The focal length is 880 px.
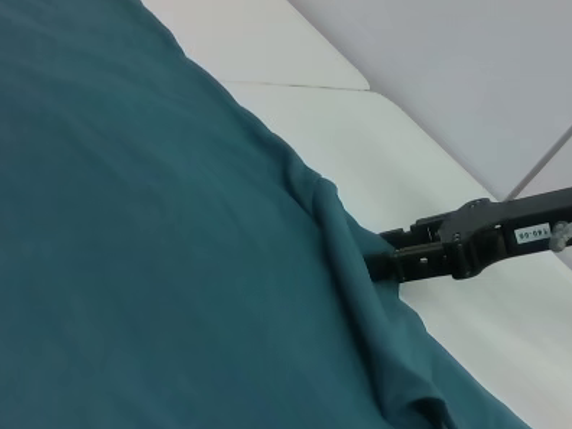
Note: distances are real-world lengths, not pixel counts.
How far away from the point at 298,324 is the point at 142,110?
178 millimetres

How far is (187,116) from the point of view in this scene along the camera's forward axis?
22.95 inches

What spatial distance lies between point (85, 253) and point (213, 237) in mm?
92

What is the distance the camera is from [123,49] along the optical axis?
23.92 inches

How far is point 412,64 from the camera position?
89.8 centimetres

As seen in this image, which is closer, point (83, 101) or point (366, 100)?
point (83, 101)

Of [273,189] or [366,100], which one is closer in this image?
[273,189]

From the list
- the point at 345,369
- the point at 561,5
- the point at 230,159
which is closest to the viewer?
the point at 345,369

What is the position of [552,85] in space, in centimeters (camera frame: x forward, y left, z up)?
(82.2, -24.9, 12.0)

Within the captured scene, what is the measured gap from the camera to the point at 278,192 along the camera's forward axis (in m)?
0.576

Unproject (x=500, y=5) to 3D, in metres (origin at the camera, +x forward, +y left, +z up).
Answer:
(0.839, -0.203, 0.198)

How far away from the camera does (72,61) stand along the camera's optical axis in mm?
553

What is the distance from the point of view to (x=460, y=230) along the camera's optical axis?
1.740ft

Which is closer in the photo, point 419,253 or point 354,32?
point 419,253

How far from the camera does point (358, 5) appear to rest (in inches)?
36.38

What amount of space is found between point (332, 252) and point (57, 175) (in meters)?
0.179

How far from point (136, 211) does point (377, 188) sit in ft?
0.920

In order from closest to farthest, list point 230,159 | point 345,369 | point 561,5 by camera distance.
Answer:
point 345,369 < point 230,159 < point 561,5

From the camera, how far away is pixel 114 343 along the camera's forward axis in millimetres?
373

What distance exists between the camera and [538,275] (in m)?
0.768

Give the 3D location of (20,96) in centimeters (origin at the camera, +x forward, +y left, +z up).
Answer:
(48.6, 14.2, 6.3)

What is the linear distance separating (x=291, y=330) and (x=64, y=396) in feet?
0.503

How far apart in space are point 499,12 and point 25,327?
0.623m
